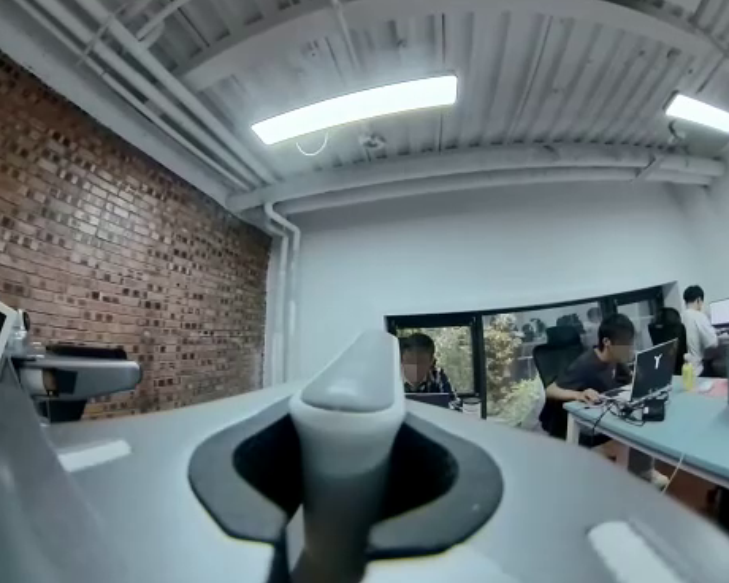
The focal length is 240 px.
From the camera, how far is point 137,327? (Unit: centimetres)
115.8 centimetres
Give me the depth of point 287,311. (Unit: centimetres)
231.1 centimetres
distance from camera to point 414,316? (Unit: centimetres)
231.9 centimetres
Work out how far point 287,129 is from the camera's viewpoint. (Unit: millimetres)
1138 millimetres
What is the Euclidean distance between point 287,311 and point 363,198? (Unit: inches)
51.6 inches
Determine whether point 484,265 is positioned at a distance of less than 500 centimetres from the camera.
Yes
